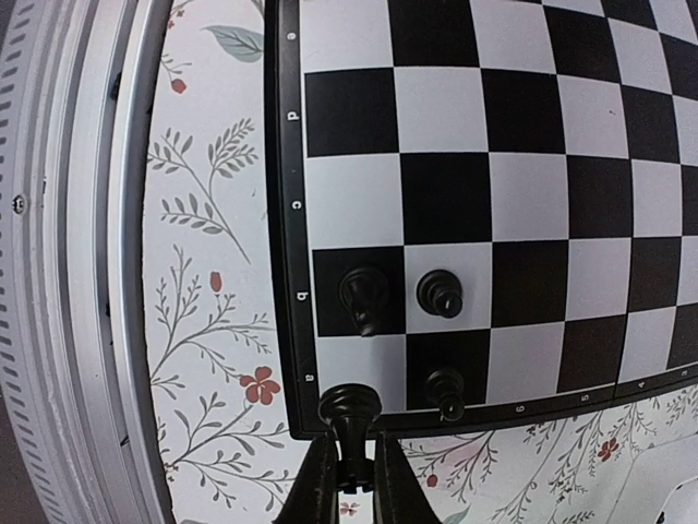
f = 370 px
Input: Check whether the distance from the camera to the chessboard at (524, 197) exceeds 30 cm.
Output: no
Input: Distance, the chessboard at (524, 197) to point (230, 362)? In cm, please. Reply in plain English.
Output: ~13.5 cm
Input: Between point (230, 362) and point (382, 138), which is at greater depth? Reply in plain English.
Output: Point (230, 362) lies farther out.
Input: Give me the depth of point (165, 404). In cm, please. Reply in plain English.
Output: Roughly 15.7 cm from the viewpoint.
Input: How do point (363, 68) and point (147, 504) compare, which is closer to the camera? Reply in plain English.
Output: Point (363, 68).
